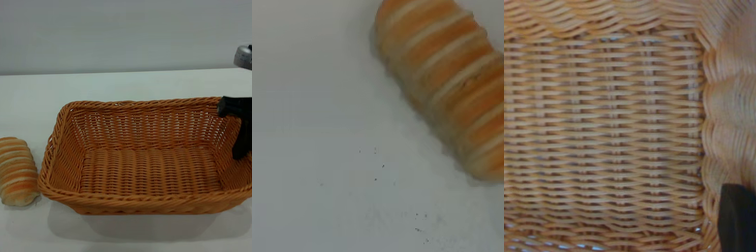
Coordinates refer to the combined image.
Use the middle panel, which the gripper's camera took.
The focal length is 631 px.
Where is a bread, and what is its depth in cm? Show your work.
Location: (464, 92)
Endpoints: (418, 113), (500, 53)
Size in pixels = sqrt((500 - 418)^2 + (113 - 53)^2) = 102 px
Actual size ≈ 6.4 cm
Distance from the camera = focal length * actual size / size in pixels = 631 * 6.4 / 102 = 39.6 cm
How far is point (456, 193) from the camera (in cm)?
41.3
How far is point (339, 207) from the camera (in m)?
0.40
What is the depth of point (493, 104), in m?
0.39
